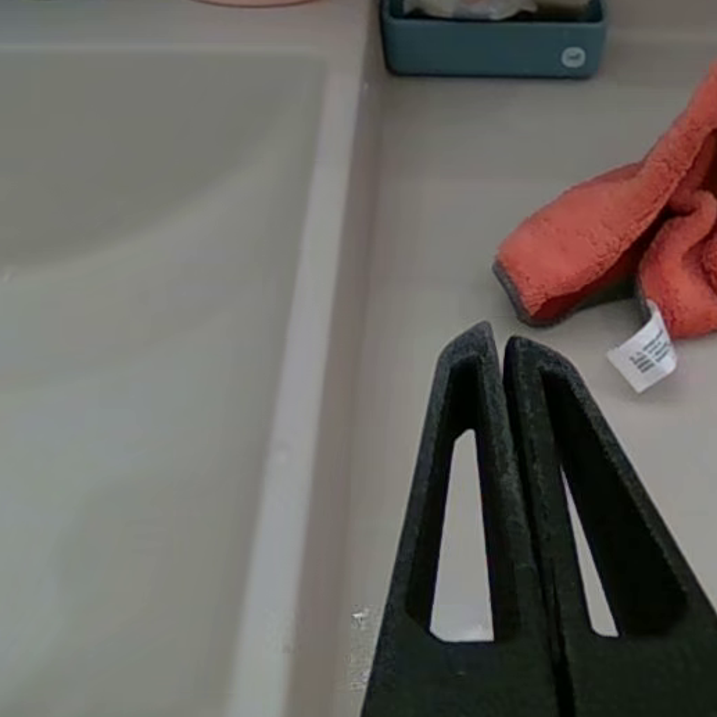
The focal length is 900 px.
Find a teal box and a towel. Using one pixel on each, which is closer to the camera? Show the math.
Teal box: pixel (523, 49), depth: about 42.2 cm
Towel: pixel (707, 222), depth: about 34.1 cm
Compare the depths: 34.1 < 42.2
Closer: towel
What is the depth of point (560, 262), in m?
0.33
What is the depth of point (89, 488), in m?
0.37
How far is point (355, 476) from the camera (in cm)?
32.3
